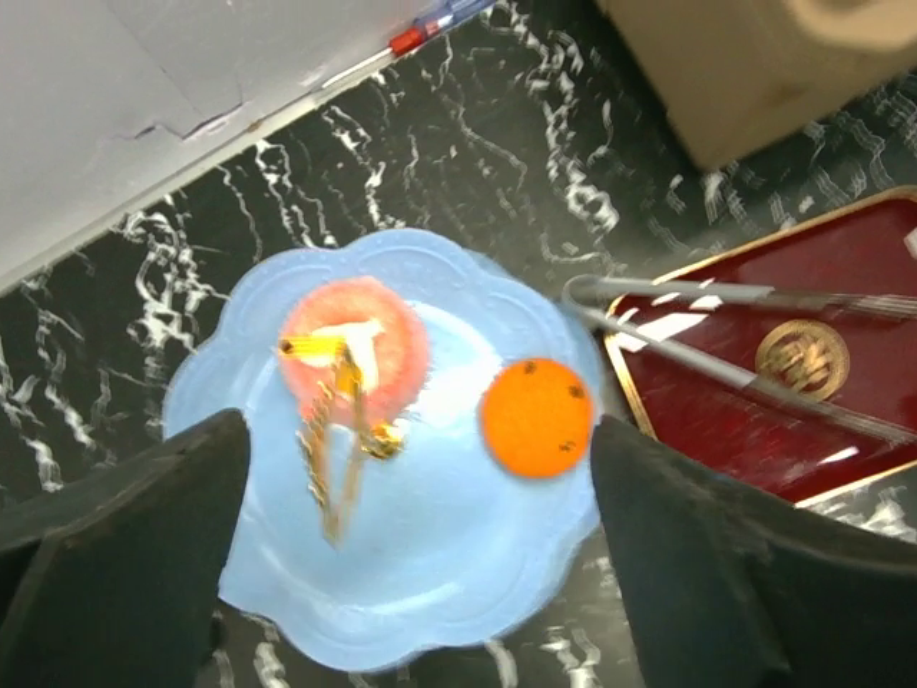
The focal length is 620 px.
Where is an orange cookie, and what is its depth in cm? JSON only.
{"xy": [538, 404], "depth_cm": 22.5}
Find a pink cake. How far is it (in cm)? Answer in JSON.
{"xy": [356, 308], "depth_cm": 20.9}
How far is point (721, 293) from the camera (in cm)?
42.2
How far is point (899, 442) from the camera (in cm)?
40.2
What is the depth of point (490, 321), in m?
0.235
